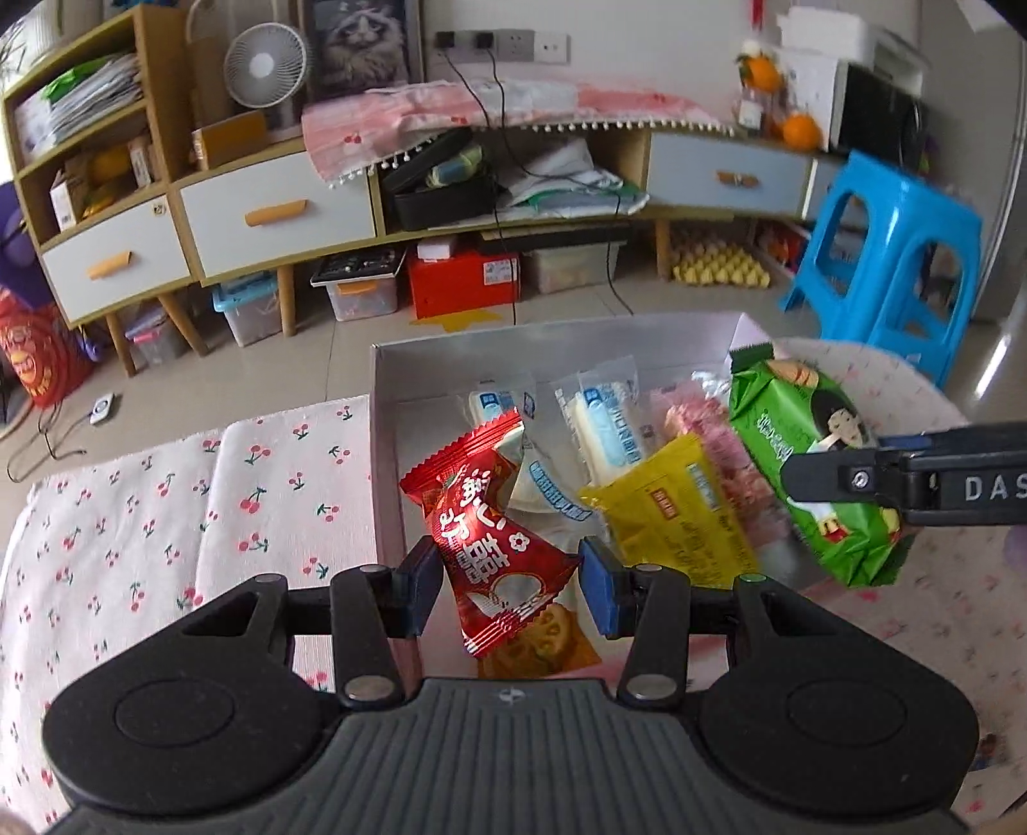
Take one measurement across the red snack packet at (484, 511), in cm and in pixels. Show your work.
True span ≈ 6.5 cm
Opposite edges: (456, 441), (529, 621)
Span in pixels = √((529 − 456)² + (621 − 441)²) = 194 px
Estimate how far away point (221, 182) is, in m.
0.643
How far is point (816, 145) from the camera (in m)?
0.807
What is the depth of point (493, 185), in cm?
81.9
